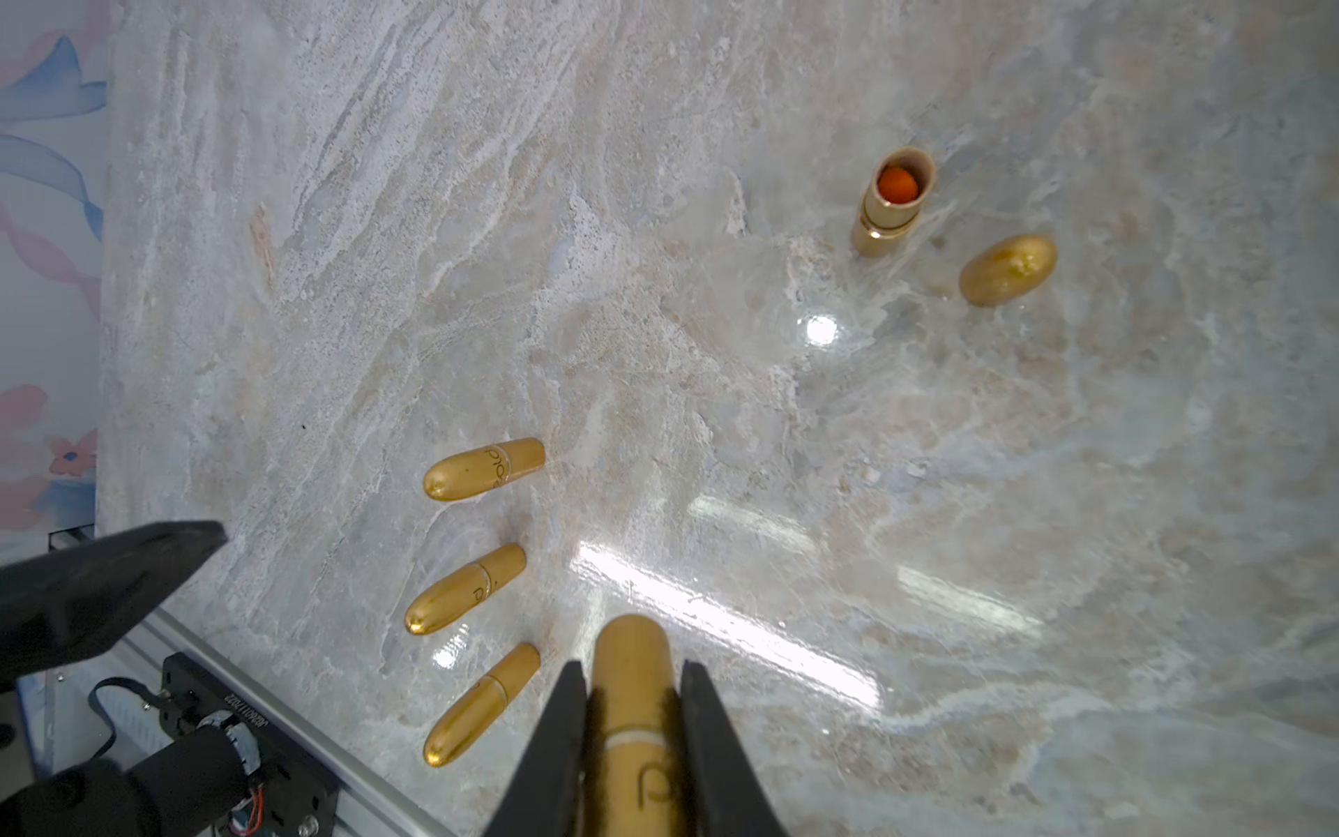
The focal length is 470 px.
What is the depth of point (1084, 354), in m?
0.171
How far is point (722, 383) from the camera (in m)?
0.218
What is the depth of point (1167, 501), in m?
0.167
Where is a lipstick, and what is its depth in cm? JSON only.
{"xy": [633, 697], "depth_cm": 8.0}
